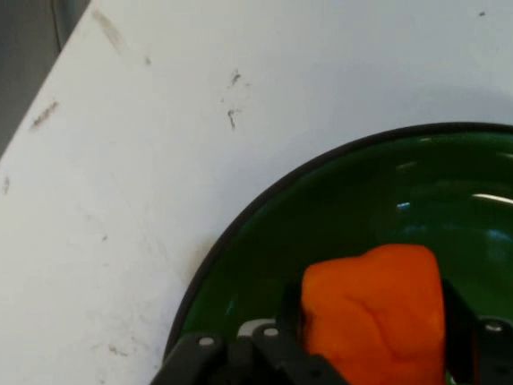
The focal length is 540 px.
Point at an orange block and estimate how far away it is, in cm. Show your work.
Position in the image: (372, 304)
Edge pixels: (305, 323), (443, 317)
Size in pixels = √((443 − 305)² + (323 − 317)²) = 138 px
Real size ≈ 4.0 cm
Distance from the camera = focal length × real size ÷ size in pixels = 540 × 4.0 ÷ 138 = 15.7 cm
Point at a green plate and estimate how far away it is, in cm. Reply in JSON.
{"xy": [462, 190], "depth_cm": 22.4}
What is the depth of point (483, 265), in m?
0.22
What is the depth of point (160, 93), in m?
0.27
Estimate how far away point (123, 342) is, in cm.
25.0
